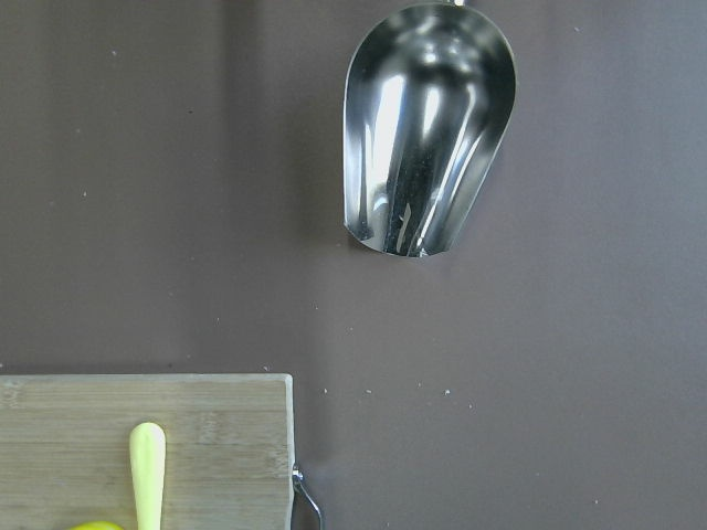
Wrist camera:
**distance camera the metal scoop
If something is missing from the image, reply "null".**
Roughly 30.8 centimetres

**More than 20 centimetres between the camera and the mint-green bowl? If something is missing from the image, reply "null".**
null

